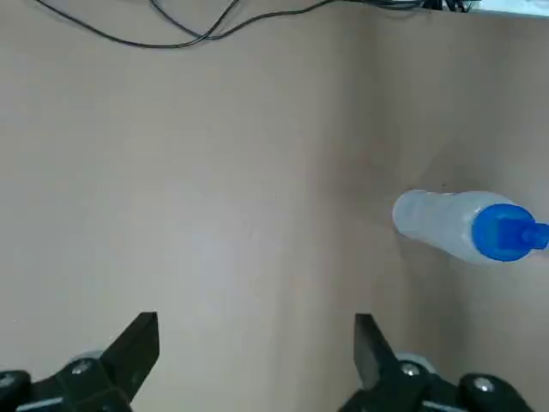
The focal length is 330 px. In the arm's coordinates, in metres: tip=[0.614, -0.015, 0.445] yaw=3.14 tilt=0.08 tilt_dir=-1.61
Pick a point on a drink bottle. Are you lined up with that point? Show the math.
Drink bottle: at (458, 227)
Where the gripper would land: (274, 227)
Error right in the image ≈ 0.219 m
Error up in the image ≈ 0.019 m
Image right, in the arm's axes = (cos(yaw), sin(yaw)) = (cos(3.14), sin(3.14)) = (-1.000, 0.002)
Image up, in the arm's axes = (-sin(yaw), cos(yaw)) = (-0.002, -1.000)
Move = error right × image right + error up × image up = 0.219 × (-1.000, 0.002) + 0.019 × (-0.002, -1.000) = (-0.219, -0.019) m
New position = tip + move = (0.614, -0.015) + (-0.219, -0.019) = (0.395, -0.034) m
Distance to move = √((-0.219)² + (-0.019)²) = 0.220 m
Lined up (within 0.02 m)? 0.220 ≥ 0.02, so no
